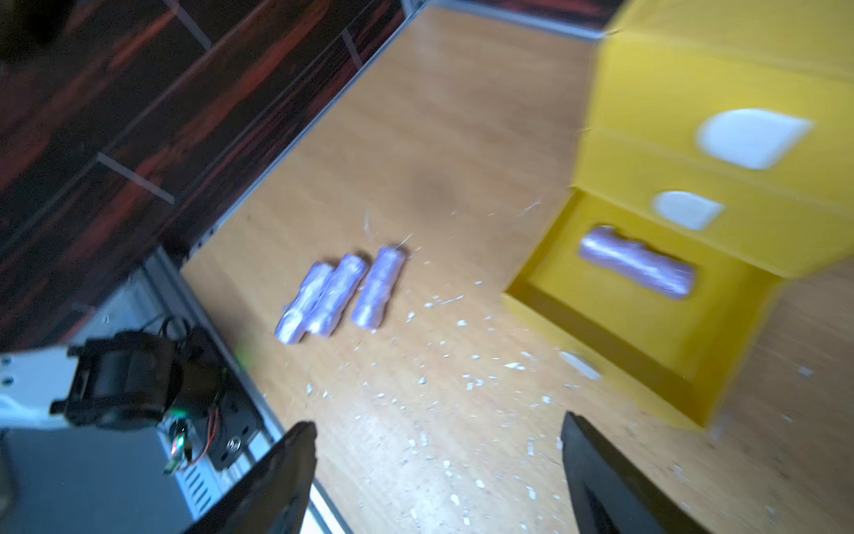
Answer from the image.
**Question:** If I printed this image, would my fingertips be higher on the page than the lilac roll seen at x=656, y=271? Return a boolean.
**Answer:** false

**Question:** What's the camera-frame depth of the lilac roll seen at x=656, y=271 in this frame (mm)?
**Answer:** 299 millimetres

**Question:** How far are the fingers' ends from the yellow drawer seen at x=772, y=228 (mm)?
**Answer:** 285 millimetres

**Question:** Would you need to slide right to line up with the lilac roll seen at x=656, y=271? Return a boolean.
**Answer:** true

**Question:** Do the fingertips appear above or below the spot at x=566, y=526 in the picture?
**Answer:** above

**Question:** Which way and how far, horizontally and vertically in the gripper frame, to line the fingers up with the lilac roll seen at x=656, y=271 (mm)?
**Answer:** 222 millimetres right; 51 millimetres down

